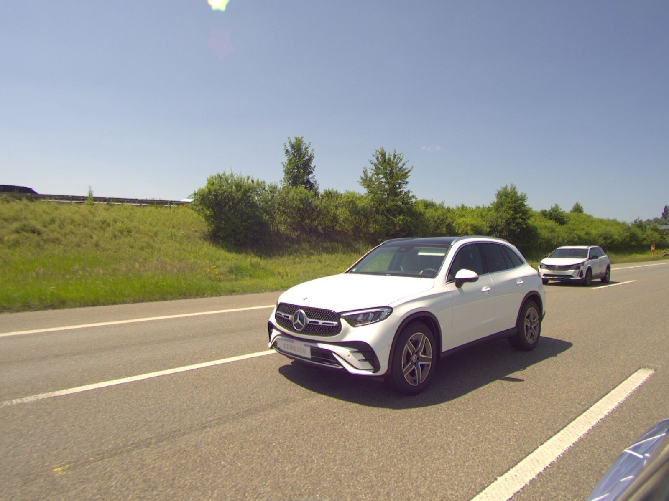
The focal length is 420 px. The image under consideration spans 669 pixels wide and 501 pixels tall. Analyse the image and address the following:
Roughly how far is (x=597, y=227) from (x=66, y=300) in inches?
3249

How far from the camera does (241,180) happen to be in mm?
24985

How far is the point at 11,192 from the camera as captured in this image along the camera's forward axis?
20361 mm

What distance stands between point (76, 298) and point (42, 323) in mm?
2927

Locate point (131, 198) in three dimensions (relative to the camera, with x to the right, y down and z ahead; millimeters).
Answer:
(-12728, -3106, 25154)

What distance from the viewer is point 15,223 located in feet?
55.8

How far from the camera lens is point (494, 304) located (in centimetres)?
547

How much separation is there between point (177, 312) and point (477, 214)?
4365 centimetres

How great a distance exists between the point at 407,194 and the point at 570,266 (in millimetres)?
15894

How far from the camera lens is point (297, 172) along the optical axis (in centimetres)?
3056

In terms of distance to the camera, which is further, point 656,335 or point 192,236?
point 192,236

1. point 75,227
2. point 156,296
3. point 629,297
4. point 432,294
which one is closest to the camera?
point 432,294

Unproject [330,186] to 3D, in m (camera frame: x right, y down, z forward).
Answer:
(-0.39, -4.66, 31.51)

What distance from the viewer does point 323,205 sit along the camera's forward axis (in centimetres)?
2804

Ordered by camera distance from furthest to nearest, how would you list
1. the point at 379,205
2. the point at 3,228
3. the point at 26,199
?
the point at 379,205 → the point at 26,199 → the point at 3,228

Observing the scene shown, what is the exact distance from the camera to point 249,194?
81.5 feet

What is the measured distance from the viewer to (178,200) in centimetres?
2775

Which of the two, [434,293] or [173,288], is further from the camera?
[173,288]

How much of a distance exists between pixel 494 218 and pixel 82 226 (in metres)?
38.5

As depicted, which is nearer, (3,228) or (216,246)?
(3,228)

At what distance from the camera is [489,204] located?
53.6 metres

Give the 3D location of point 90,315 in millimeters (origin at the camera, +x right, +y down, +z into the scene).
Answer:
(-5309, 1372, 8685)

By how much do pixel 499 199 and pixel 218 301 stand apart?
4123 centimetres
